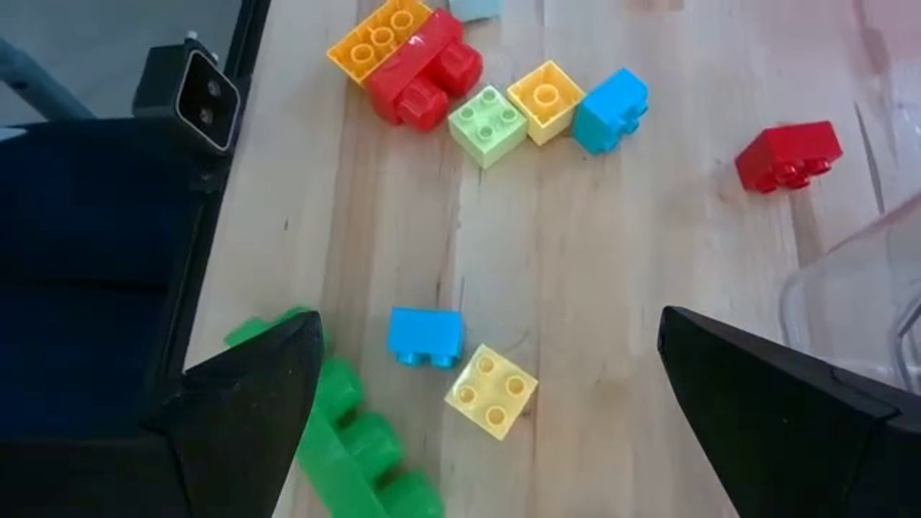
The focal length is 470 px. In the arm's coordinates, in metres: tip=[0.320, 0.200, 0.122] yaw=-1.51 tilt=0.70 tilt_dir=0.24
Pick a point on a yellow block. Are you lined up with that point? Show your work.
Yellow block: pixel (494, 387)
Spot straight below the gripper: (518, 376)
Gap right in the image ~ -0.011 m
Gap up in the image ~ -0.004 m
Image right, in the arm's axes = (cos(yaw), sin(yaw)) = (cos(-1.51), sin(-1.51)) = (0.061, -0.998)
Image up, in the arm's axes = (-sin(yaw), cos(yaw)) = (0.998, 0.061)
Move = gap right * image right + gap up * image up = -0.011 * (0.061, -0.998) + (-0.004) * (0.998, 0.061) = (-0.005, 0.011) m
Goal = tip + move = (0.320, 0.200) + (-0.005, 0.011) = (0.315, 0.211) m
Distance to move = sqrt((-0.005)**2 + 0.011**2) = 0.012 m
Lined up (within 0.02 m)? 0.012 < 0.02, so yes
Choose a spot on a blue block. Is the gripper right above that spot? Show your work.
Blue block: pixel (612, 108)
Spot straight below the gripper: (518, 376)
Gap right in the image ~ 0.052 m
Gap up in the image ~ 0.132 m
Image right, in the arm's axes = (cos(yaw), sin(yaw)) = (cos(-1.51), sin(-1.51)) = (0.061, -0.998)
Image up, in the arm's axes = (-sin(yaw), cos(yaw)) = (0.998, 0.061)
Move = gap right * image right + gap up * image up = 0.052 * (0.061, -0.998) + 0.132 * (0.998, 0.061) = (0.135, -0.044) m
Goal = tip + move = (0.320, 0.200) + (0.135, -0.044) = (0.455, 0.156) m
Distance to move = sqrt(0.135**2 + (-0.044)**2) = 0.142 m
Lined up (within 0.02 m)? 0.142 >= 0.02, so no
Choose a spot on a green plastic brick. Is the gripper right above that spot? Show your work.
Green plastic brick: pixel (487, 123)
Spot straight below the gripper: (518, 376)
Gap right in the image ~ -0.012 m
Gap up in the image ~ 0.134 m
Image right, in the arm's axes = (cos(yaw), sin(yaw)) = (cos(-1.51), sin(-1.51)) = (0.061, -0.998)
Image up, in the arm's axes = (-sin(yaw), cos(yaw)) = (0.998, 0.061)
Move = gap right * image right + gap up * image up = -0.012 * (0.061, -0.998) + 0.134 * (0.998, 0.061) = (0.133, 0.020) m
Goal = tip + move = (0.320, 0.200) + (0.133, 0.020) = (0.453, 0.220) m
Distance to move = sqrt(0.133**2 + 0.020**2) = 0.134 m
Lined up (within 0.02 m)? 0.134 >= 0.02, so no
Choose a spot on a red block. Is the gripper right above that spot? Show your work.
Red block: pixel (429, 72)
Spot straight below the gripper: (518, 376)
Gap right in the image ~ -0.044 m
Gap up in the image ~ 0.167 m
Image right, in the arm's axes = (cos(yaw), sin(yaw)) = (cos(-1.51), sin(-1.51)) = (0.061, -0.998)
Image up, in the arm's axes = (-sin(yaw), cos(yaw)) = (0.998, 0.061)
Move = gap right * image right + gap up * image up = -0.044 * (0.061, -0.998) + 0.167 * (0.998, 0.061) = (0.164, 0.054) m
Goal = tip + move = (0.320, 0.200) + (0.164, 0.054) = (0.484, 0.254) m
Distance to move = sqrt(0.164**2 + 0.054**2) = 0.173 m
Lined up (within 0.02 m)? 0.173 >= 0.02, so no
